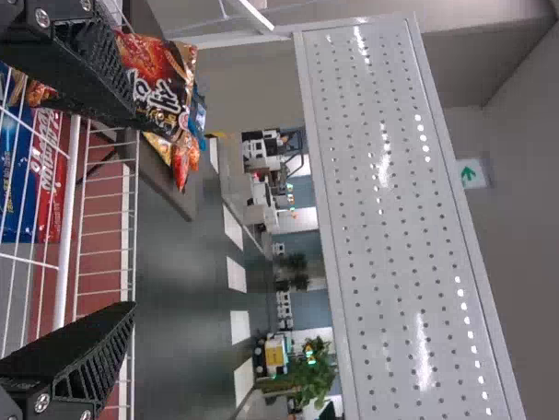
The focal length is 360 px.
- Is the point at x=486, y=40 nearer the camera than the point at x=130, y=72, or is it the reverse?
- the point at x=130, y=72
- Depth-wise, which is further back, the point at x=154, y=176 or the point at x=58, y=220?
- the point at x=154, y=176
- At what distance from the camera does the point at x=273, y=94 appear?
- 7.1 feet
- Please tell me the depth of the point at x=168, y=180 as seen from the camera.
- 4.7 feet
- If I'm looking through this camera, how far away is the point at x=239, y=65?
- 6.4 feet
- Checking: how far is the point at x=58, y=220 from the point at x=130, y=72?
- 0.7 feet
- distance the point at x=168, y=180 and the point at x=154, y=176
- 0.4 feet
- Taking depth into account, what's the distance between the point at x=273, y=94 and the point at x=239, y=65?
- 1.0 feet
